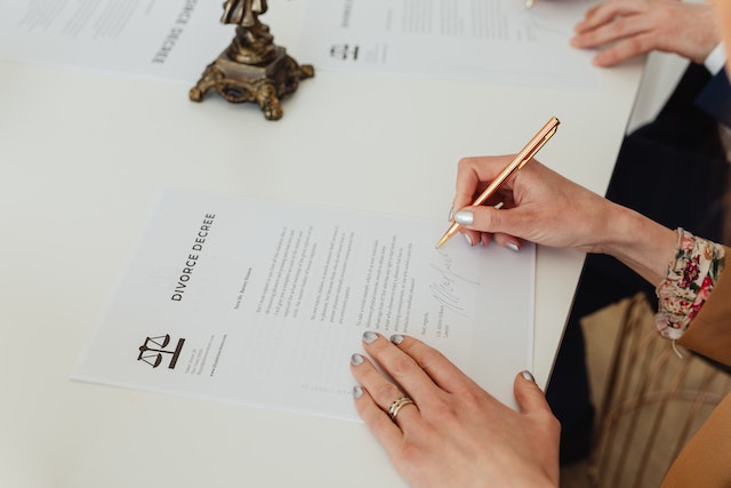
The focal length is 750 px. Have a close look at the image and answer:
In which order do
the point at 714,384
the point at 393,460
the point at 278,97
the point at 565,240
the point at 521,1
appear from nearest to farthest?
the point at 393,460, the point at 565,240, the point at 278,97, the point at 521,1, the point at 714,384

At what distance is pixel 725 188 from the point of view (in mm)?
1261

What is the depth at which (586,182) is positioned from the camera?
3.12ft

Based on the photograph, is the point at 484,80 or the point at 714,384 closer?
the point at 484,80

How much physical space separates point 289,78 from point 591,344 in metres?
1.15

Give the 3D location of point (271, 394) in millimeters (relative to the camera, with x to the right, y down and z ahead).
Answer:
(-89, 142, 709)

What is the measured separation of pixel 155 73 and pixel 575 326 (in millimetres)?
909

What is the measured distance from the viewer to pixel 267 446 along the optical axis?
679 mm

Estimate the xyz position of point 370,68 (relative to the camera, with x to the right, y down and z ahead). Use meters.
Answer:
(0.01, -0.26, 1.12)

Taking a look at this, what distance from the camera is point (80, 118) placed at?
1.03 m

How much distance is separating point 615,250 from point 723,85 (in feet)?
1.60

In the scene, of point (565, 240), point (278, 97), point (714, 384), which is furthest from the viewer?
point (714, 384)

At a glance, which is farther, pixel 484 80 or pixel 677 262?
pixel 484 80

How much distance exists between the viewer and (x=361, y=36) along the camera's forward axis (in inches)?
46.3

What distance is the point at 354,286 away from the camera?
0.81m

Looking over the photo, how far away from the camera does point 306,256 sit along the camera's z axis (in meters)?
0.83

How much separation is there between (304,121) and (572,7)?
1.70 ft

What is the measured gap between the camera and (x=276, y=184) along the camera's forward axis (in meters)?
0.93

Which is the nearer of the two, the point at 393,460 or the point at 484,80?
the point at 393,460

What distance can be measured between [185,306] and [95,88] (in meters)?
0.46

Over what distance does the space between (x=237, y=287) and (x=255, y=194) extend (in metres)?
0.15

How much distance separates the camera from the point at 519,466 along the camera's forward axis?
662 mm

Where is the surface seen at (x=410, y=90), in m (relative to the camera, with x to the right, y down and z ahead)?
(0.06, -0.22, 1.08)
